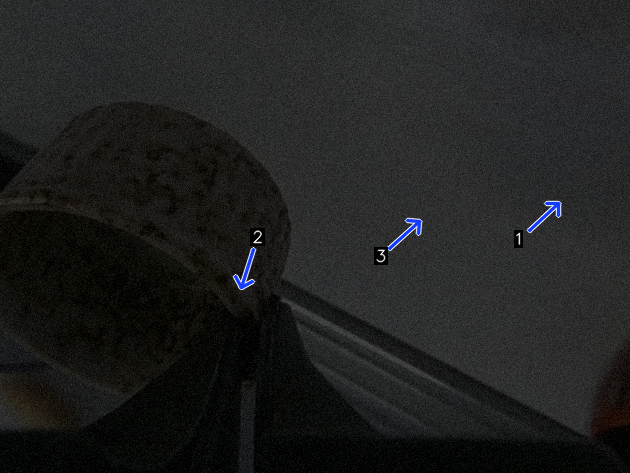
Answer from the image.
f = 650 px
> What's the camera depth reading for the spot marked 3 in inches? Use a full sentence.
The spot marked 3 is at a depth of 11.7 inches.
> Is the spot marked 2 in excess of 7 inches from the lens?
Nope
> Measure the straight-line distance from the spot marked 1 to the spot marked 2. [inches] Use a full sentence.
The direct distance between the spot marked 1 and the spot marked 2 works out to 6.5 inches.
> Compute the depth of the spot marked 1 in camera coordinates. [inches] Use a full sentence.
The range from the camera to the spot marked 1 is 9.9 inches.
